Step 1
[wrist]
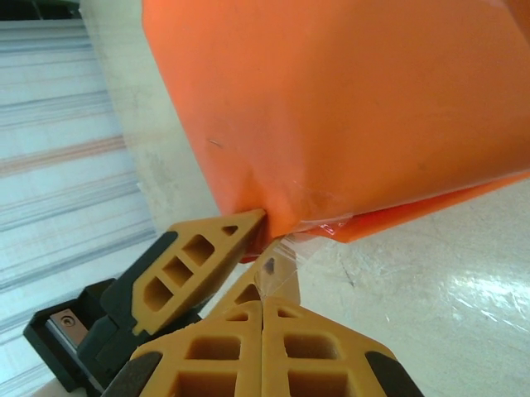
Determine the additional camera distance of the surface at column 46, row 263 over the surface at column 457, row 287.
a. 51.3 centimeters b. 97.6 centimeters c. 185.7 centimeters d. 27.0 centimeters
a
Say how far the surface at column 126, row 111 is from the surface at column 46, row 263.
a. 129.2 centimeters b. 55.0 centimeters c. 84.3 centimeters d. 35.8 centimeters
d
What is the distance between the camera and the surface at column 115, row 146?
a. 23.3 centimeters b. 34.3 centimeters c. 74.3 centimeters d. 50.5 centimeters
c
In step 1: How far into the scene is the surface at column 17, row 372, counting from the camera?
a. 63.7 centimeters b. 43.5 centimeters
a
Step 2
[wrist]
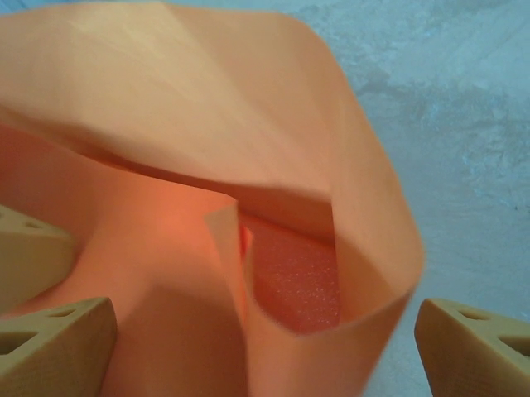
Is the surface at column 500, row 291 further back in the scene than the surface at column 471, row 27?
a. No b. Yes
a
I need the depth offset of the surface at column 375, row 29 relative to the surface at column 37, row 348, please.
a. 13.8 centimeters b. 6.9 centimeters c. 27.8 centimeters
c
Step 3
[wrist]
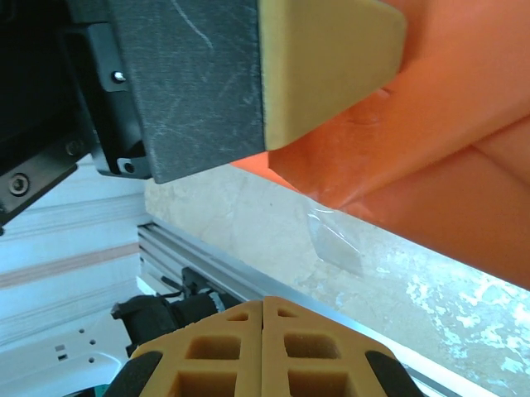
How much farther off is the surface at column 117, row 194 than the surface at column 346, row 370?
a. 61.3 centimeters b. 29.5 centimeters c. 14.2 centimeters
a
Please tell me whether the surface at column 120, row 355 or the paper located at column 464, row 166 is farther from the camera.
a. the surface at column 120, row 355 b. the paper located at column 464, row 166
a
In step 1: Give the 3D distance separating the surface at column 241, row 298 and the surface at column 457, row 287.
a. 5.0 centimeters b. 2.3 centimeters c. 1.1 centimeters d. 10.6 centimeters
d
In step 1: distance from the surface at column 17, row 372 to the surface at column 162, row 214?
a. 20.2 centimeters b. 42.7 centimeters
b
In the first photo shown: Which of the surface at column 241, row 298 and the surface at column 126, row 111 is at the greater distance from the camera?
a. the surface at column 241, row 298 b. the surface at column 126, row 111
b
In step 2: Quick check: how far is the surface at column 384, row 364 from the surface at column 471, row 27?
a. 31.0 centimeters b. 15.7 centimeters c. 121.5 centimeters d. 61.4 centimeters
a
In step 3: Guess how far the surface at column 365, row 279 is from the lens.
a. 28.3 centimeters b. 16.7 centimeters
a
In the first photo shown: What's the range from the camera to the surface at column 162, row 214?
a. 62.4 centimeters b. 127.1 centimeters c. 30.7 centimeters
a
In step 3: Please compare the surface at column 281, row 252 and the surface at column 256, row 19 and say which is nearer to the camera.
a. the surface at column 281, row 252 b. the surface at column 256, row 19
b
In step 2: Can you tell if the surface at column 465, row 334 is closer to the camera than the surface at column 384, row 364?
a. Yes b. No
a
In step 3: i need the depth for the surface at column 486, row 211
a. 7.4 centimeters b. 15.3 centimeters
a
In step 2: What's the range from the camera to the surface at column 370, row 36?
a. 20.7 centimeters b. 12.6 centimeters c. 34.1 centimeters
c
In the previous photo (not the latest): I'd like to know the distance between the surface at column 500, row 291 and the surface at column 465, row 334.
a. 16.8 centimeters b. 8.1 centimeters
a
